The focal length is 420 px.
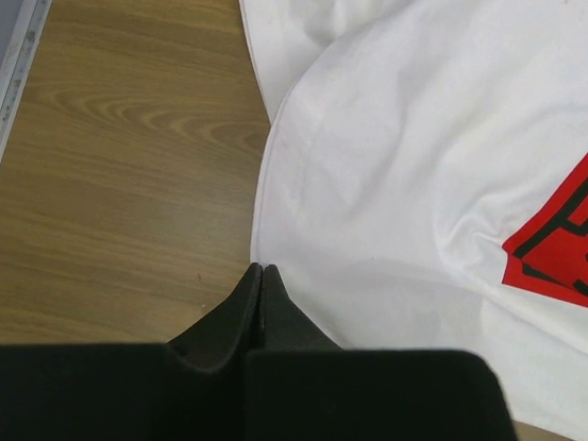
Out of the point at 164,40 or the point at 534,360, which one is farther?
the point at 164,40

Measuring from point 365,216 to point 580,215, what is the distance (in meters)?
0.154

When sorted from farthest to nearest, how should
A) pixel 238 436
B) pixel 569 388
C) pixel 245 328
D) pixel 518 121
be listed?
pixel 518 121 > pixel 569 388 > pixel 245 328 > pixel 238 436

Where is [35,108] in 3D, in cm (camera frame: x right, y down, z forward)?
(-19.1, -8.2, 29.8)

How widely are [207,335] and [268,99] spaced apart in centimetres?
25.0

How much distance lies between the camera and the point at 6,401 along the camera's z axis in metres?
0.030

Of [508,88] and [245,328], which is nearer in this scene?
[245,328]

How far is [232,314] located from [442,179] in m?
0.243

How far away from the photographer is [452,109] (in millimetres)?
302

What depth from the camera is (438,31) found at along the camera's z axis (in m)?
0.304

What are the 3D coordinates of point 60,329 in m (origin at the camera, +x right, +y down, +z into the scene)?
(-0.165, 0.077, 0.286)

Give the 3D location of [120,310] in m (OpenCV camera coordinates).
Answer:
(-0.123, 0.064, 0.290)

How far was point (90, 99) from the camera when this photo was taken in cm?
30.2

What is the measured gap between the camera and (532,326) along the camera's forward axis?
0.291 metres

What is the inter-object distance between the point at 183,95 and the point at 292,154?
96 mm

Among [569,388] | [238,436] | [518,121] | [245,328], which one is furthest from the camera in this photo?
[518,121]

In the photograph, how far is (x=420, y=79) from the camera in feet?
0.984

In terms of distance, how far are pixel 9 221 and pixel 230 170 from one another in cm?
16.3

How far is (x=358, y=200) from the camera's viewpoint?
295mm

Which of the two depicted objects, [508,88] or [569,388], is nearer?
[569,388]

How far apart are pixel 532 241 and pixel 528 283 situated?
31 millimetres

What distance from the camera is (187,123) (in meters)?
0.306

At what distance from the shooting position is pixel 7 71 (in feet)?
0.992
